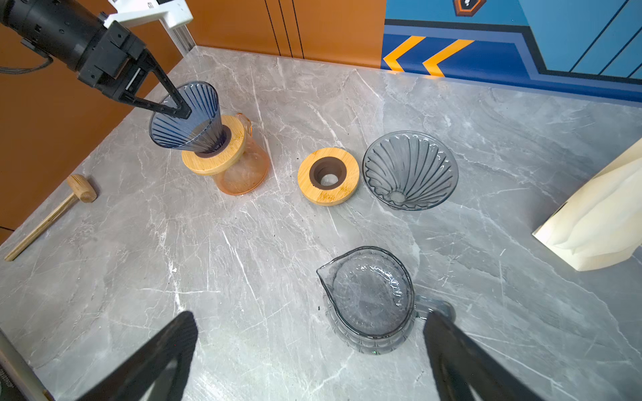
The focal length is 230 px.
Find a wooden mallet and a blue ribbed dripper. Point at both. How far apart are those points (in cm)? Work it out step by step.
Wooden mallet: at (83, 192), depth ≈ 44.6 cm
Blue ribbed dripper: at (179, 138), depth ≈ 31.2 cm
Gap across the image ≈ 27.8 cm
Depth gap = 44.6 − 31.2 = 13.4 cm
Straight-line distance = √(gap across the image² + depth gap²) = √(27.8² + 13.4²) = 30.9 cm
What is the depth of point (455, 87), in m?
0.433
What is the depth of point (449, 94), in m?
0.427
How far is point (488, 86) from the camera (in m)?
0.421
